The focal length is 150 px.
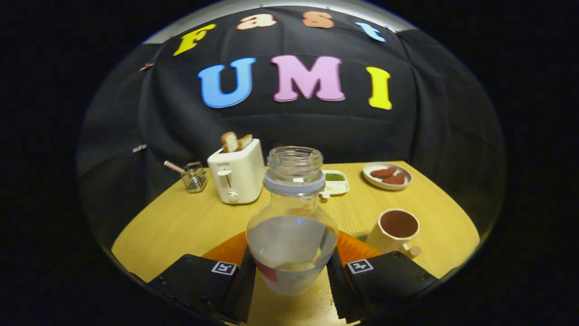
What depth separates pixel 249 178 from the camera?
378mm

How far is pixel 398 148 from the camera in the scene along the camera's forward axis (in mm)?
774

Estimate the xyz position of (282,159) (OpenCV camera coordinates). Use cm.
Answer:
(-0.6, -0.6, 8.0)

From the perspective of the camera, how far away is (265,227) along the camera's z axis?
85 mm

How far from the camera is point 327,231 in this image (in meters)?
0.085

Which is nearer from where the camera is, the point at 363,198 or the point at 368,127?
the point at 363,198

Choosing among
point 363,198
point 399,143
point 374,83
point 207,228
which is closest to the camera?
point 207,228

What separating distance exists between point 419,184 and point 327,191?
0.377 m

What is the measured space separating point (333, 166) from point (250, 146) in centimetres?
37.2

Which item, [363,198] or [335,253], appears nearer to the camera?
[335,253]

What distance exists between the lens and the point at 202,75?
50.7 cm

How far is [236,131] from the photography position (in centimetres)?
66.3

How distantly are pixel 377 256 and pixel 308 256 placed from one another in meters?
0.044

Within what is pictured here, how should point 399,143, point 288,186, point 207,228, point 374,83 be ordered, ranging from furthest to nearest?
point 399,143
point 374,83
point 207,228
point 288,186

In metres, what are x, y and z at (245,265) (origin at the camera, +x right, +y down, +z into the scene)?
(-0.030, 0.071, 0.072)

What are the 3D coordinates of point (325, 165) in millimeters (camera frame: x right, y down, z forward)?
(145, -18, 650)

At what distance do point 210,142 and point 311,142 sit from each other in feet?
1.688

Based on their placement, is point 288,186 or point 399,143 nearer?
point 288,186

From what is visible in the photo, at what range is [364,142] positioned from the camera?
72.6 centimetres

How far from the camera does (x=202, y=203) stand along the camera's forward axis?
392mm

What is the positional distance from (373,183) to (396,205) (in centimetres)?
12.7

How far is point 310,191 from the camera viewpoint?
0.079 metres

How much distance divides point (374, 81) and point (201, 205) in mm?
1024
